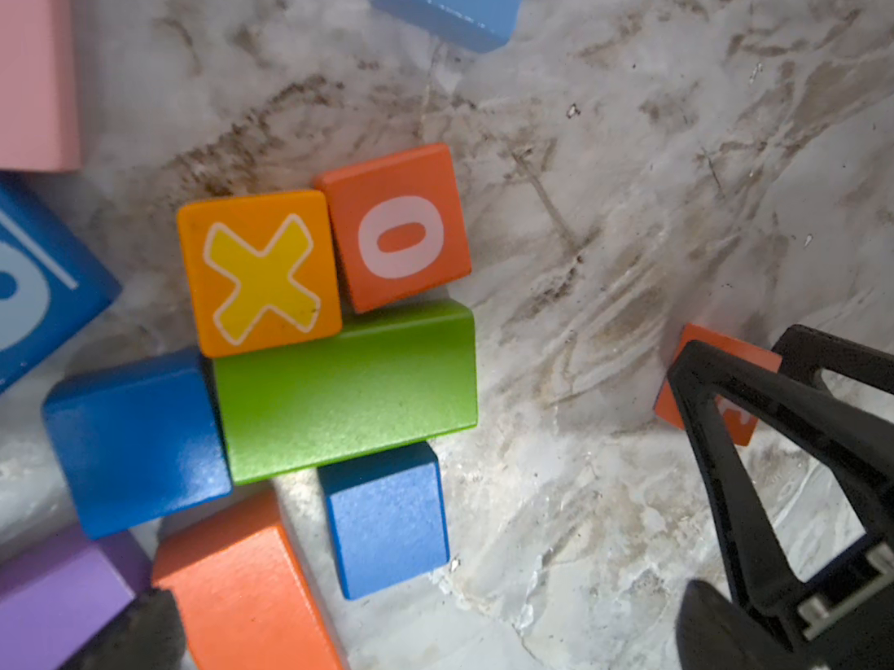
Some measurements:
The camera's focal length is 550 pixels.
Is the light-blue block seen at (131, 417) to the right or left of the gripper in the image?
left
Is the gripper's fingertip position short of the light-blue block seen at (131, 417) after moving 13 mm forward? (Y/N)
Y
which way vertically in the image should the gripper go to move toward the light-blue block seen at (131, 417), down or up?
up
